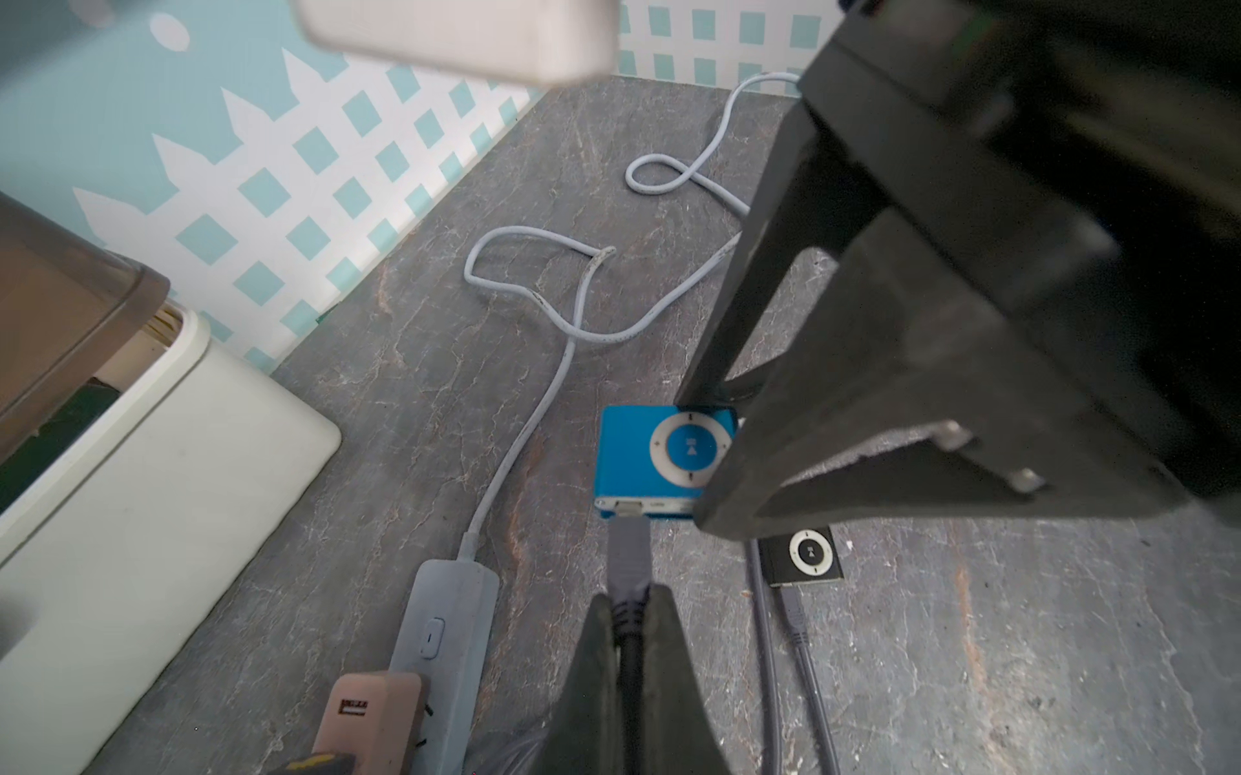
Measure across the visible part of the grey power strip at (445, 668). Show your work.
True size ≈ 4.9 cm
Edges: (391, 658), (480, 676)
Apparent size = √((480 - 391)² + (676 - 658)²) = 91 px
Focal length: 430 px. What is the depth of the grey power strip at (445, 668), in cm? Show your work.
Distance = focal length · true size / apparent size = 430 · 4.9 / 91 = 23.2 cm
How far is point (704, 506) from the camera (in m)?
0.10
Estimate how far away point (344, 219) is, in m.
0.46
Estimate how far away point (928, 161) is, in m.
0.05
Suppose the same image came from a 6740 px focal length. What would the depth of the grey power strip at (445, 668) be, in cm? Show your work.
Distance = focal length · true size / apparent size = 6740 · 4.9 / 91 = 362.9 cm
